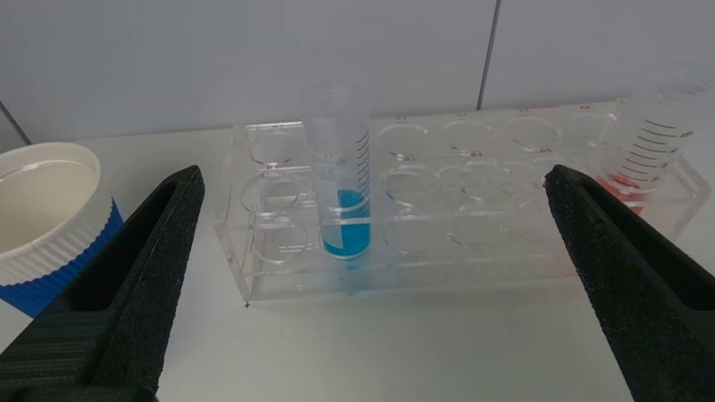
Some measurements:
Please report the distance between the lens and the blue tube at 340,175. roughly 20 cm
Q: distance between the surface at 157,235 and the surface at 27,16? roughly 33 cm
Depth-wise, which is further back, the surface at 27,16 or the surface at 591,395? the surface at 27,16
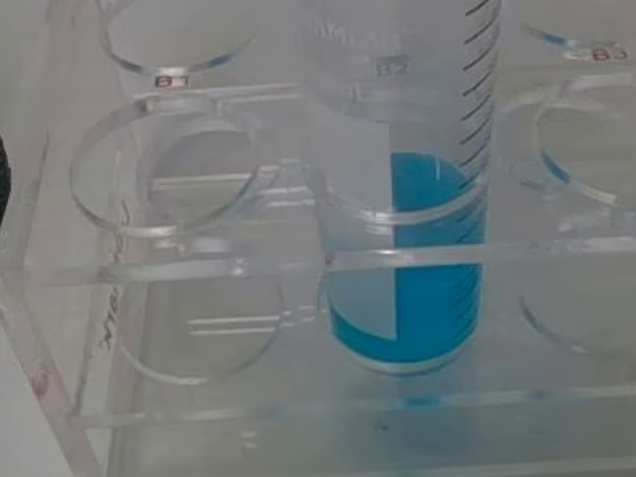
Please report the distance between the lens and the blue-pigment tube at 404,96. roughly 14 cm
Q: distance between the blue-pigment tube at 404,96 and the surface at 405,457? roughly 11 cm
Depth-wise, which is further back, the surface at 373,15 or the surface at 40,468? the surface at 40,468
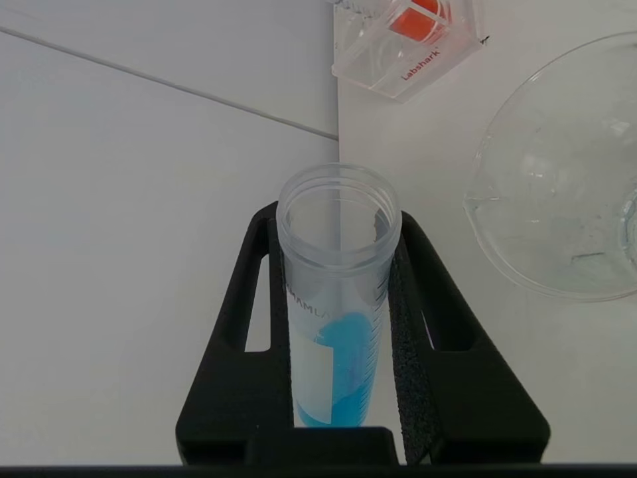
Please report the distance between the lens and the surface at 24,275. roughly 27 cm
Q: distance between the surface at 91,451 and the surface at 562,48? roughly 39 cm
